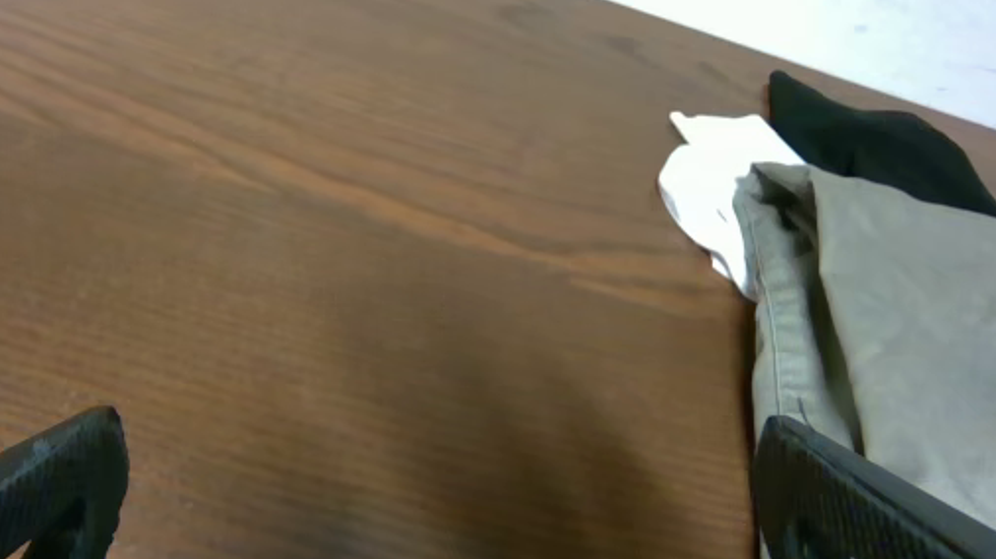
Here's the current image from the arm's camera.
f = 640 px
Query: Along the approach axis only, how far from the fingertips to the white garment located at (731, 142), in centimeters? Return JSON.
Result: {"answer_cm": 32.2}
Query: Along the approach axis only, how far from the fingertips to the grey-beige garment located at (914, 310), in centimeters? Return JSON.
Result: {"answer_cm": 14.5}
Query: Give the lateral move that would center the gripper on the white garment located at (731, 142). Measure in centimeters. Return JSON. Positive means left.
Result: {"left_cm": -18.4}
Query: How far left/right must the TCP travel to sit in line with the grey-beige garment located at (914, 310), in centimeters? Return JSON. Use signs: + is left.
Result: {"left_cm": -18.7}
